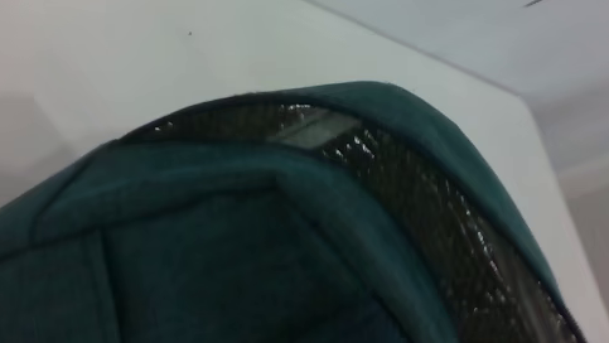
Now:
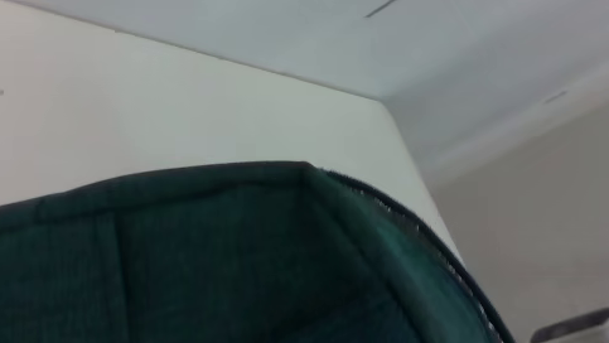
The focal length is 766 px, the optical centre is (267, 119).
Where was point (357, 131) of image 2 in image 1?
[497, 125]
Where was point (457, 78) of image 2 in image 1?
[606, 85]
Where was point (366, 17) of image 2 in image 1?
[525, 7]
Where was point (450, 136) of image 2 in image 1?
[588, 148]
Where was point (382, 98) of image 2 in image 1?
[526, 97]
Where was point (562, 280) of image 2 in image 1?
out of view
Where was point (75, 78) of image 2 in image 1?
[248, 31]
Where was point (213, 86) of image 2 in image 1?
[366, 58]
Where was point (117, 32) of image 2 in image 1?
out of view
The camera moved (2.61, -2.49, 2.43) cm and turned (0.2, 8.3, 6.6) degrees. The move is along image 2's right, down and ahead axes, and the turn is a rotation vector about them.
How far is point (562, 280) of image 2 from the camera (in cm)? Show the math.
Same point in image 1: out of view, so can't triangulate
Depth by eye ≈ 145.5 cm
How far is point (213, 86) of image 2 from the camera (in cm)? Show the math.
Same point in image 1: (366, 58)
Lens distortion: small
Corrected for the turn = (366, 58) rotated by (-0.2, -8.3, -6.6) degrees = (247, 57)
Disparity in x = 247 - 213 = 34 px
Pixels from centre = 247 - 267 = -20 px
Depth = (focal length * move right - pixels from centre * move ahead) / disparity = (766 * 2.61 - (-20) * 2.43) / 34 = (1999.26 - (-48.6)) / 34 = 2047.86 / 34 = 60.2 cm
